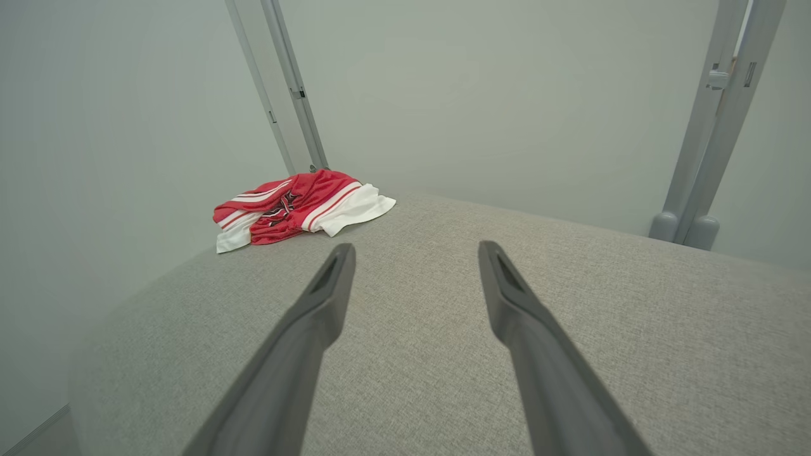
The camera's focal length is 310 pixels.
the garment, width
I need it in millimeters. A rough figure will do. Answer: 80 mm
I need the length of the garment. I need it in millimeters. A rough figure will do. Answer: 241 mm
